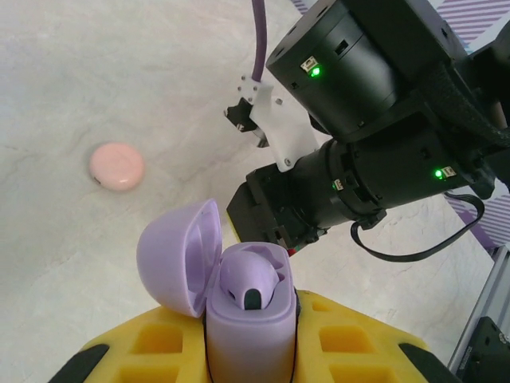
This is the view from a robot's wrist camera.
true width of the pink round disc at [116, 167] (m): 0.049
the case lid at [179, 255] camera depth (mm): 64
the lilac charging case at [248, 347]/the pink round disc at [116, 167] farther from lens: pink round disc
